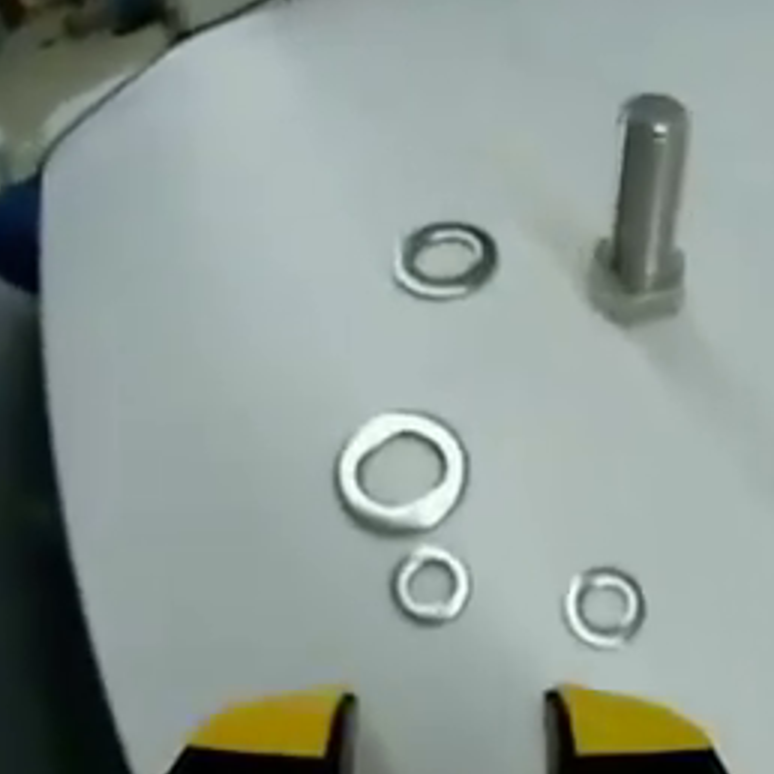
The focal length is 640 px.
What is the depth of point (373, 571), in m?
0.16
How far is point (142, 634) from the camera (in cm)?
15.4
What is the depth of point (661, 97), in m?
0.14
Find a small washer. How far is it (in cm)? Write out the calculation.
Position in the image: (430, 583)
Opposite edges: (394, 585), (469, 585)
Span in pixels = 469 - 394 = 75 px
True span ~ 1.8 cm
Distance from the camera = focal length * true span / span in pixels = 640 * 1.8 / 75 = 15.4 cm
